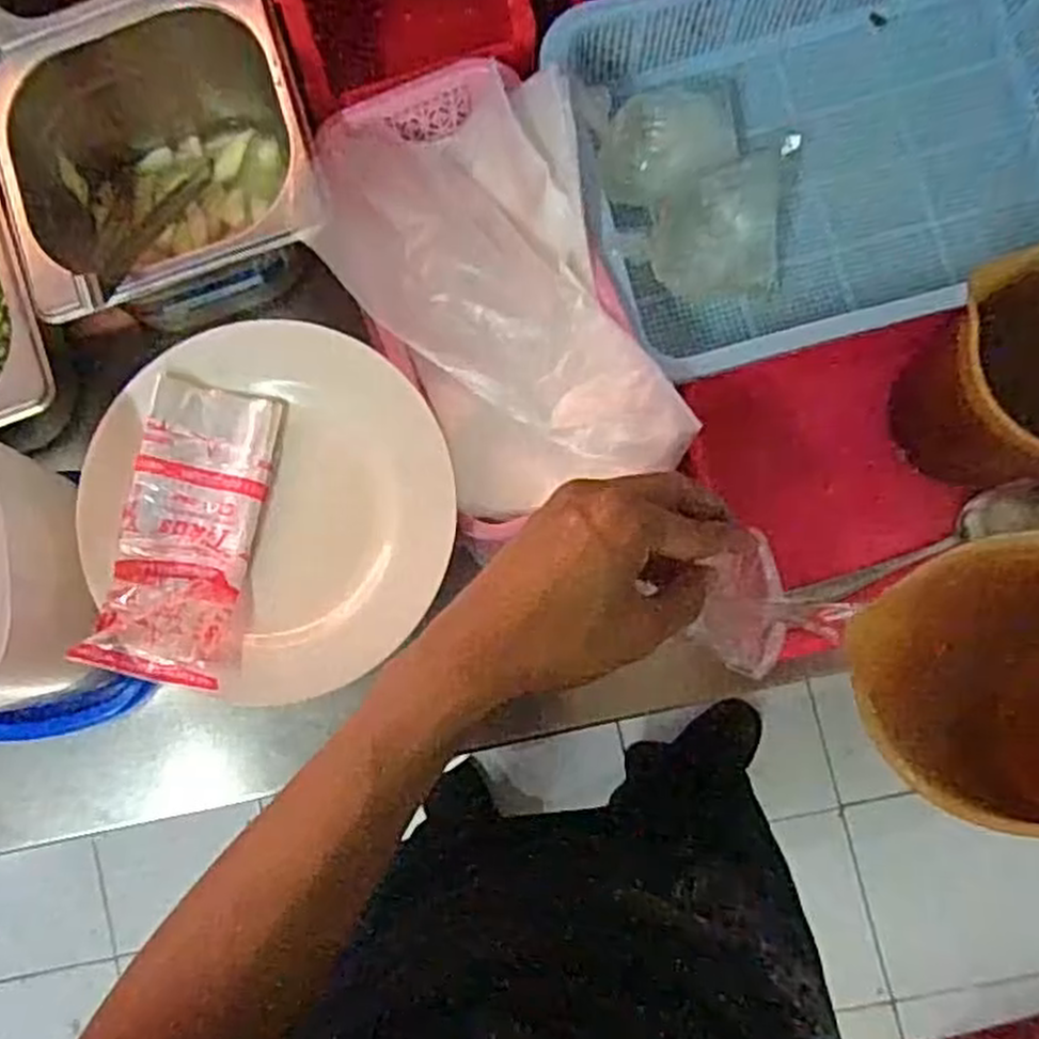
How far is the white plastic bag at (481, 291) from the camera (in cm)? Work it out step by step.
Edge pixels: (383, 93), (544, 500)
True size: about 25.0 cm
Size in the image = sqrt((544 - 383)^2 + (500 - 93)^2) = 438 px
Focal length: about 830 px
Distance from the camera = focal length * true size / size in the image = 830 * 25.0 / 438 = 47.4 cm
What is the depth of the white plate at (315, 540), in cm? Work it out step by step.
Edge pixels: (264, 320), (264, 708)
True size: about 20.3 cm
Size in the image = 708 - 320 = 388 px
Distance from the camera = focal length * true size / size in the image = 830 * 20.3 / 388 = 43.4 cm
